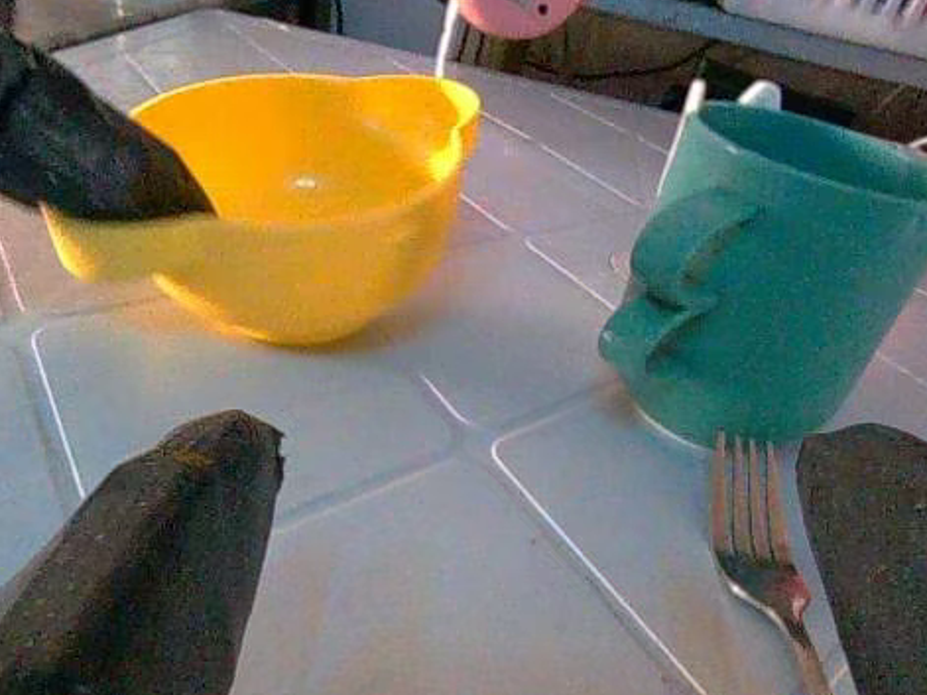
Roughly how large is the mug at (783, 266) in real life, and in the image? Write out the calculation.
Actual size ≈ 11.2 cm
Opposite edges: (710, 445), (841, 129)
Apparent size = √((841 - 710)² + (445 - 129)²) = 342 px
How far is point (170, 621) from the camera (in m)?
0.068
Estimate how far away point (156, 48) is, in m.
0.544
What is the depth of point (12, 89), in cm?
16.5
